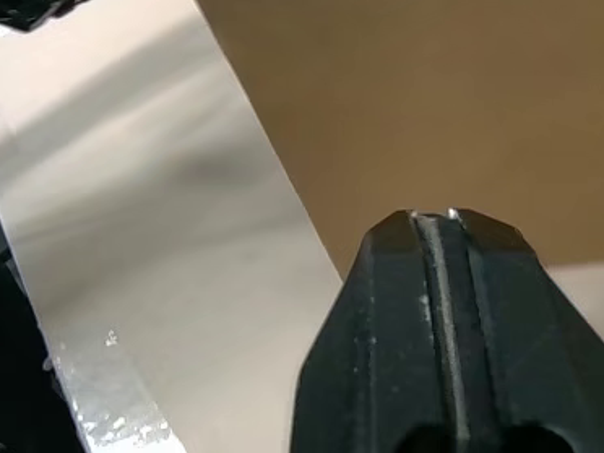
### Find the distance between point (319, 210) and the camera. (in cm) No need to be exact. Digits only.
19

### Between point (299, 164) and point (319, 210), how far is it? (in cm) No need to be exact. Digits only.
2

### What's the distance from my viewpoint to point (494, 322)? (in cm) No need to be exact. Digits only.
6

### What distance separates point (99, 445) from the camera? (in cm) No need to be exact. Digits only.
23

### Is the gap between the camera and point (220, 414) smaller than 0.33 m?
Yes

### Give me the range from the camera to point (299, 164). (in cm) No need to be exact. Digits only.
18

